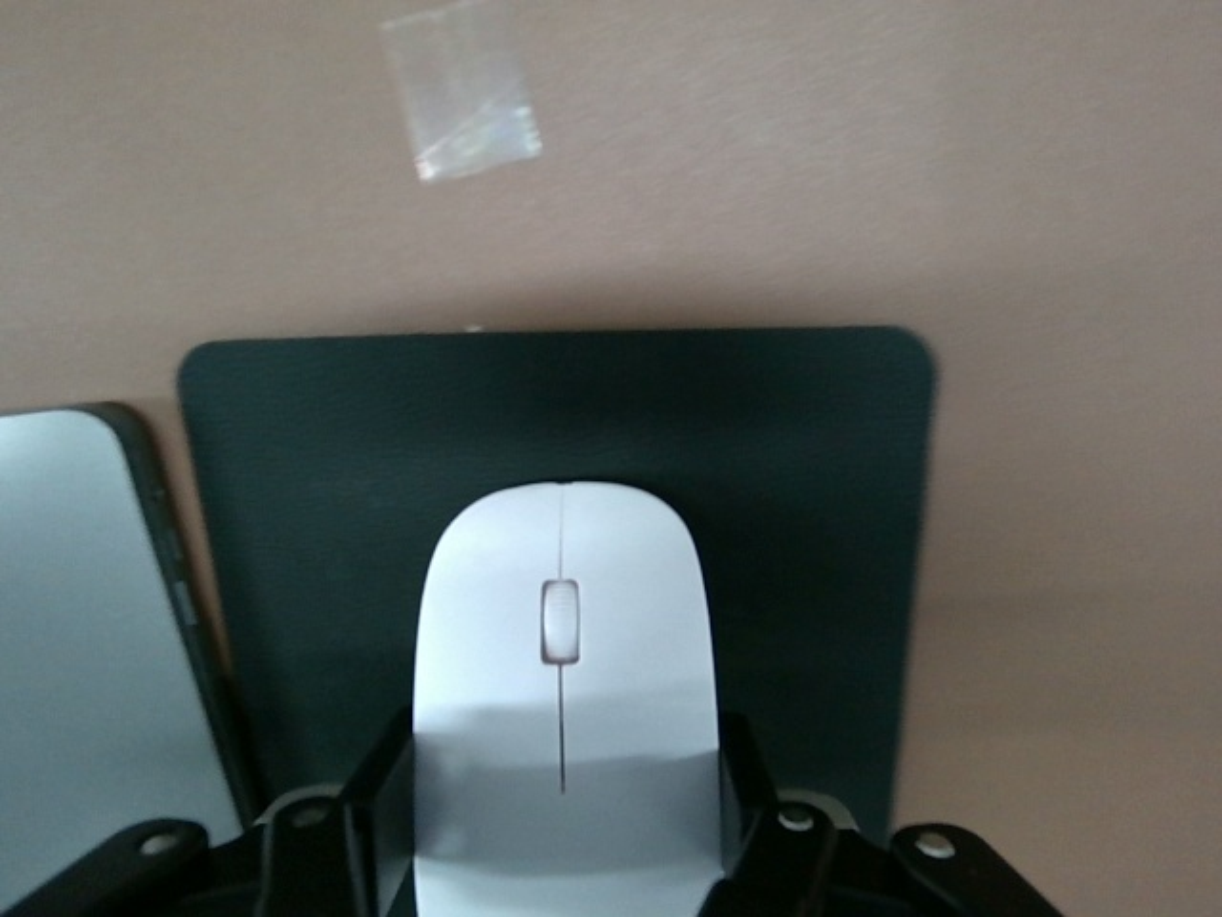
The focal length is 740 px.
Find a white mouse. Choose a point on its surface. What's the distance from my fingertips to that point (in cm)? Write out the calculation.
Where the fingertips would meet: pixel (570, 746), depth ~ 16.4 cm
White mouse: pixel (566, 696), depth ~ 13.5 cm
Forward = object depth - fingertip depth = 13.5 - 16.4 = -2.9 cm
Right of the fingertips ~ 0.1 cm
Down from the fingertips ~ -2.0 cm
Straight-line distance = sqrt(forward**2 + right**2 + down**2) = sqrt((-2.9)**2 + 0.1**2 + (-2.0)**2) = 3.5 cm
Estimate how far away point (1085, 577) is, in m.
0.166
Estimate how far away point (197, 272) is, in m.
0.153
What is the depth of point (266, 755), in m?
0.184
